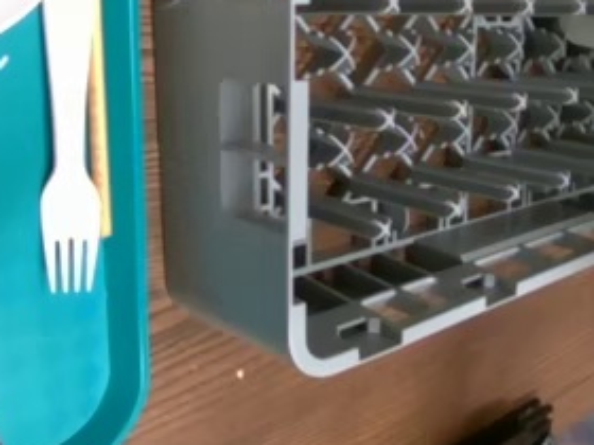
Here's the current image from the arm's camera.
[INFO] measured depth of the spot at pixel column 558, row 85 (centimeters): 48.7
[INFO] camera-to-spot at pixel column 272, row 376 distance (centimeters): 43.1
[INFO] nearer of the spot at pixel column 253, row 234 and the spot at pixel column 162, row 393: spot at pixel column 253, row 234
